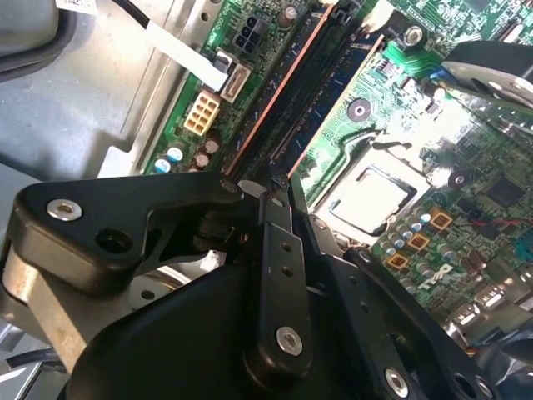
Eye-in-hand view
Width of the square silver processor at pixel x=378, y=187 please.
approx. 5.5 cm
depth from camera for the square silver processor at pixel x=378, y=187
approx. 18.5 cm
